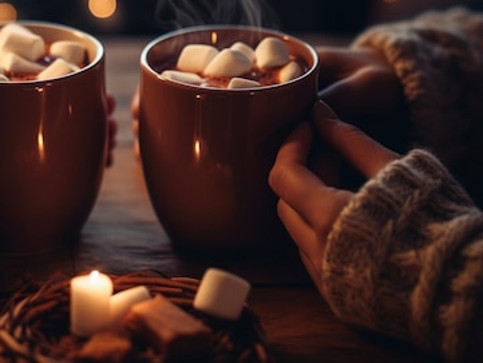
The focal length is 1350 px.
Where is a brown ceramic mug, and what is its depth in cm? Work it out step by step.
Pixel: (28, 145)
Edge pixels: (20, 22), (39, 252)
Size in pixels = √((39 − 20)² + (252 − 22)²) = 231 px
Physical size ≈ 12.3 cm
Distance from the camera = focal length × physical size / size in pixels = 1350 × 12.3 / 231 = 71.9 cm
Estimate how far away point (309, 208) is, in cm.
66.7
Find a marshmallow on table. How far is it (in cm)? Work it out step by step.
Pixel: (221, 294)
Edge pixels: (196, 292), (246, 296)
Size in pixels = √((246 − 196)² + (296 − 292)²) = 50 px
Physical size ≈ 2.4 cm
Distance from the camera = focal length × physical size / size in pixels = 1350 × 2.4 / 50 = 64.8 cm
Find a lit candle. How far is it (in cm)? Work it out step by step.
Pixel: (90, 303)
Edge pixels: (84, 335), (95, 271)
Size in pixels = √((95 − 84)² + (335 − 271)²) = 65 px
Physical size ≈ 3.1 cm
Distance from the camera = focal length × physical size / size in pixels = 1350 × 3.1 / 65 = 64.4 cm
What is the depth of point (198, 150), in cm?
69.9
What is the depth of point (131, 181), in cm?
83.4
